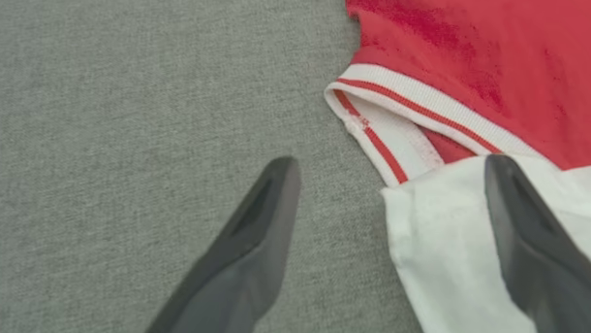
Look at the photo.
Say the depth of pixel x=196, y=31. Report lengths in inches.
8 inches.

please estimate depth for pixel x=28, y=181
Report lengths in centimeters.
18 centimeters.

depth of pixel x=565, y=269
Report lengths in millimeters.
70 millimeters.

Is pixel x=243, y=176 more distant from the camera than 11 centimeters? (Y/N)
Y.

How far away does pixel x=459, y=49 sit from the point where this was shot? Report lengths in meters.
0.18 meters.

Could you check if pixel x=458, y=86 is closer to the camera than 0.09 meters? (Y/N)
N.

